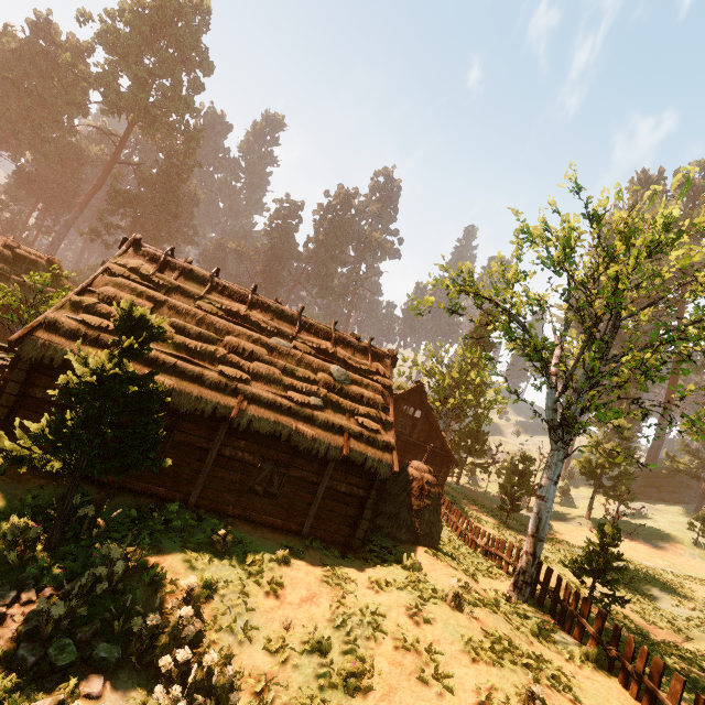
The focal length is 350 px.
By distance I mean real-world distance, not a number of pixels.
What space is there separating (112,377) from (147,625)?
5.55m

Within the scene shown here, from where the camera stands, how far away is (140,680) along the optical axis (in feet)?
22.1

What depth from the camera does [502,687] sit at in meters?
7.34

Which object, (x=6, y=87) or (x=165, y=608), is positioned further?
(x=6, y=87)

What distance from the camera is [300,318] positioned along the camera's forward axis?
15914 mm

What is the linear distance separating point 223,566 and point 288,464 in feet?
11.7

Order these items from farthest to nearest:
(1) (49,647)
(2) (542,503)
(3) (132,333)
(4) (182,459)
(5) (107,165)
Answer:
(5) (107,165)
(2) (542,503)
(4) (182,459)
(3) (132,333)
(1) (49,647)

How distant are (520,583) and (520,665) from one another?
16.2ft

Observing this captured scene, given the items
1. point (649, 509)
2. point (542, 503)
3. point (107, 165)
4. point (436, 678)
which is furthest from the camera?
point (107, 165)

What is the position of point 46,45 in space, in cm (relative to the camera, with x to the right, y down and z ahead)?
(-4423, -4439, 5100)

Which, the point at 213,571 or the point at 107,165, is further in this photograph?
the point at 107,165

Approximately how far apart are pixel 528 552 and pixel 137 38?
246 ft

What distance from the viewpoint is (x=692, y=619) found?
60.5ft

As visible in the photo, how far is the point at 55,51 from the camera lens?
51500 millimetres

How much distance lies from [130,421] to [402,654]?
9.81 meters

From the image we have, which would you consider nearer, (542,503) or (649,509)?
(542,503)

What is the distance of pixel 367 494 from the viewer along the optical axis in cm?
1326

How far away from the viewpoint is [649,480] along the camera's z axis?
5547cm

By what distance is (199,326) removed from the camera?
13125 mm

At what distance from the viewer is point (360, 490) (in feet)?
43.4

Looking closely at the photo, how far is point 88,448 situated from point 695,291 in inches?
783

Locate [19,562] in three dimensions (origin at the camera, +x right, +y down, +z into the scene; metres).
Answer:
(-7.36, 4.64, 7.79)

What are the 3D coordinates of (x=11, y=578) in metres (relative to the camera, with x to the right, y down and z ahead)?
(-7.39, 4.91, 7.64)
